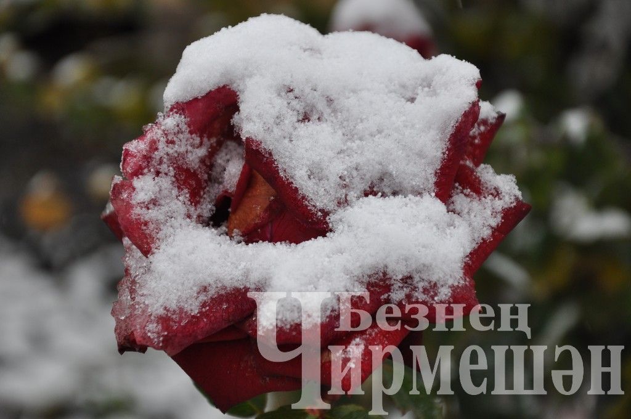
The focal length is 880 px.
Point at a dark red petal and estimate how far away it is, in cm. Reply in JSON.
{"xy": [175, 321], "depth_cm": 16.4}
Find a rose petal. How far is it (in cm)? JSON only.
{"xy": [230, 373], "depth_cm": 17.4}
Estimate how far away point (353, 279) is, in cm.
16.7
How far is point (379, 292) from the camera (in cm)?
16.8
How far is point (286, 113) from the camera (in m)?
0.175
